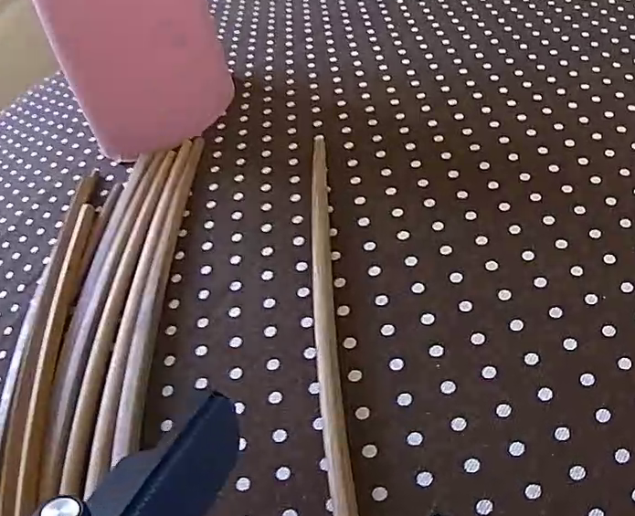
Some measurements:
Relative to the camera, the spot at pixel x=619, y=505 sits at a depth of 4.3 in.
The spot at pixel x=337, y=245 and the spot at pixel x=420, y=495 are 3.6 in apart.
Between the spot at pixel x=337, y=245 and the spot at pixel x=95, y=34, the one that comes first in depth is the spot at pixel x=337, y=245.
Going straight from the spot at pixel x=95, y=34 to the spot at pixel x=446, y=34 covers 7.2 in.
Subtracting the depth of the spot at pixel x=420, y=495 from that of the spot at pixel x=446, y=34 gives 6.1 in.
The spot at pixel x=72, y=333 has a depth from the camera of 7.7 in.
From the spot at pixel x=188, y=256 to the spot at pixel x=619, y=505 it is 6.6 in.
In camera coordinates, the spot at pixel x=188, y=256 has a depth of 8.4 in.
